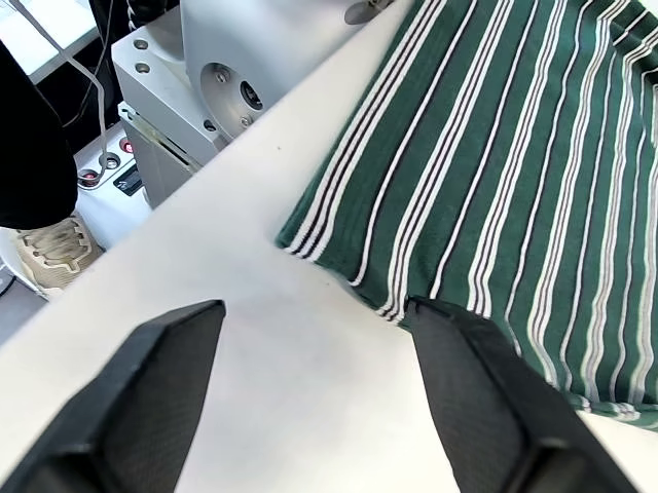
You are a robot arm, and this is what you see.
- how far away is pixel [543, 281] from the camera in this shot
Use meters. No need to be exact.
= 0.17
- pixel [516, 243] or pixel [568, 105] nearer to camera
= pixel [516, 243]
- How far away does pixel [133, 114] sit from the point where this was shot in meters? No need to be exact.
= 0.31
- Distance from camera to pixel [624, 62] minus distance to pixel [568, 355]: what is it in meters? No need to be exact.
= 0.08
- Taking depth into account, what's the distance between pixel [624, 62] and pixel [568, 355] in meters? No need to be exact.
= 0.26
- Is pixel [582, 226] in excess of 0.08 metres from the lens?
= yes
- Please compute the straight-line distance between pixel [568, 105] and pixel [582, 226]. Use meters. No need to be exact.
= 0.09
